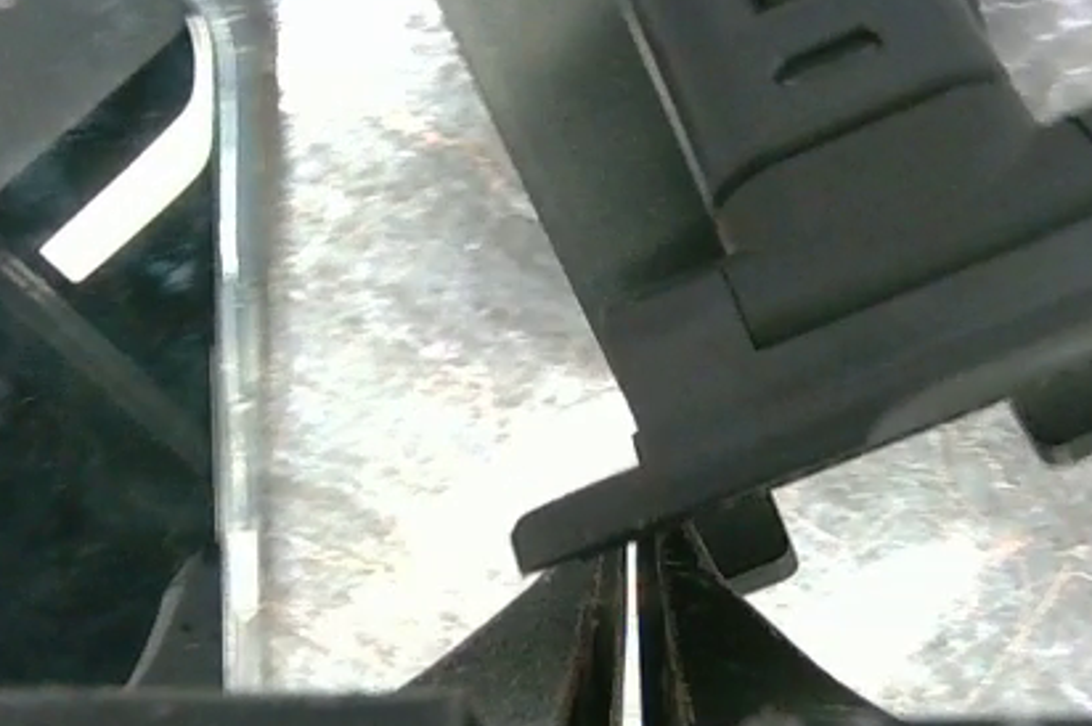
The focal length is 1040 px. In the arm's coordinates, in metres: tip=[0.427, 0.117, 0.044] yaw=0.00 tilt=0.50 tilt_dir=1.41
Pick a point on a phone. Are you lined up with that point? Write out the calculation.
Phone: pixel (19, 409)
Spot straight below the gripper: (618, 424)
Offset right in the picture ≈ -0.093 m
Offset up in the picture ≈ 0.011 m
Picture right, in the arm's axes = (cos(yaw), sin(yaw)) = (cos(0.00), sin(0.00)) = (1.000, 0.000)
Picture up, in the arm's axes = (-sin(yaw), cos(yaw)) = (0.000, 1.000)
Move = offset right × picture right + offset up × picture up = -0.093 × (1.000, 0.000) + 0.011 × (0.000, 1.000) = (-0.093, 0.011) m
Target = tip + move = (0.427, 0.117) + (-0.093, 0.011) = (0.334, 0.128) m
Length of the move = √((-0.093)² + 0.011²) = 0.094 m
Lined up (within 0.02 m)? 0.094 ≥ 0.02, so no
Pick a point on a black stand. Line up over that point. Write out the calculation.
Black stand: pixel (841, 91)
Spot straight below the gripper: (618, 424)
Offset right in the picture ≈ 0.013 m
Offset up in the picture ≈ 0.064 m
Picture right, in the arm's axes = (cos(yaw), sin(yaw)) = (cos(0.00), sin(0.00)) = (1.000, 0.000)
Picture up, in the arm's axes = (-sin(yaw), cos(yaw)) = (0.000, 1.000)
Move = offset right × picture right + offset up × picture up = 0.013 × (1.000, 0.000) + 0.064 × (0.000, 1.000) = (0.013, 0.064) m
Target = tip + move = (0.427, 0.117) + (0.013, 0.064) = (0.440, 0.181) m
Length of the move = √(0.013² + 0.064²) = 0.065 m
Lined up before moving (within 0.02 m)? 0.065 ≥ 0.02, so no
